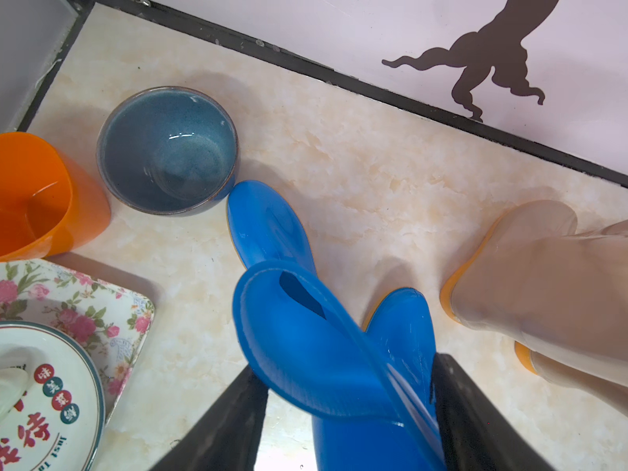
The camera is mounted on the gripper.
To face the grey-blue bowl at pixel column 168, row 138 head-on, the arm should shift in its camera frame up.
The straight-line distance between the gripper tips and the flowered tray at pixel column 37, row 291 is 403 millimetres.
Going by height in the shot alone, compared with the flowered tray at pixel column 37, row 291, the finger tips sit lower.
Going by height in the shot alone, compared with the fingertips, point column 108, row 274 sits higher.
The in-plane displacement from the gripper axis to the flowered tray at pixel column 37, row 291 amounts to 348 millimetres left and 109 millimetres down.
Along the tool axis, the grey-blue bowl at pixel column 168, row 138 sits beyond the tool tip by 279 millimetres.
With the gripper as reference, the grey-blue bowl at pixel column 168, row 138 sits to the left.
